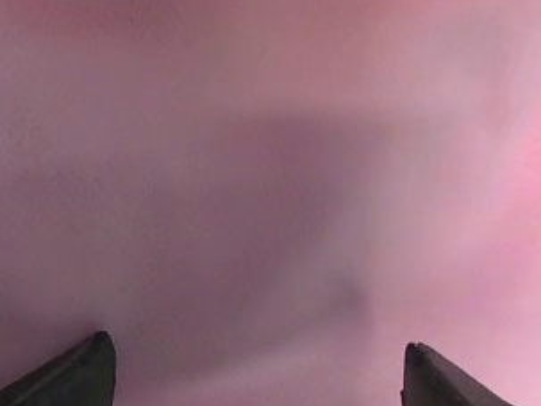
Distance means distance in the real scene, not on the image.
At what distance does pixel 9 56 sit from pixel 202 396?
83 millimetres

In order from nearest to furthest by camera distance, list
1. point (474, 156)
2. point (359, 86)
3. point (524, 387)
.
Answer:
point (359, 86) → point (474, 156) → point (524, 387)

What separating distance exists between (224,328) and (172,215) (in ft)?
0.098

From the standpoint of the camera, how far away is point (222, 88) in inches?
5.50

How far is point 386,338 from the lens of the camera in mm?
177

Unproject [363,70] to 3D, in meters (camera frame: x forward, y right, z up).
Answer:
(0.153, 0.020, 0.028)

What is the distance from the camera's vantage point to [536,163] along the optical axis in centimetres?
18.5

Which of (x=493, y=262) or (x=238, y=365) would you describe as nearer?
(x=238, y=365)

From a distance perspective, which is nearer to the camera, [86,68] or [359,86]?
[86,68]

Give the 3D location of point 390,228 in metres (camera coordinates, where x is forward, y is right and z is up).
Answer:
(0.170, 0.029, -0.006)

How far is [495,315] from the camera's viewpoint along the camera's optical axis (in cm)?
19.1

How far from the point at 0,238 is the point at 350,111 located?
77 mm

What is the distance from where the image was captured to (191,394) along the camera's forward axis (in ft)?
0.512

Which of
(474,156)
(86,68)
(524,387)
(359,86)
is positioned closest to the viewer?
(86,68)

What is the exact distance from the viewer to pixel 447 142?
17.0 centimetres

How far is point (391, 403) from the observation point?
7.19 inches

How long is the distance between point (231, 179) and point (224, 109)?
0.048 feet

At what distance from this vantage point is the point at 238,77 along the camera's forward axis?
0.461ft

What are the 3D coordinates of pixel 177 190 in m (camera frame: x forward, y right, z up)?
(0.142, -0.019, 0.002)

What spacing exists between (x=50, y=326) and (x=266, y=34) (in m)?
0.071

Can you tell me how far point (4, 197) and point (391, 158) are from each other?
0.281 feet

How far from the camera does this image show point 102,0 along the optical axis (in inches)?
4.82

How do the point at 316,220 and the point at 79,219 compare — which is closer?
the point at 79,219
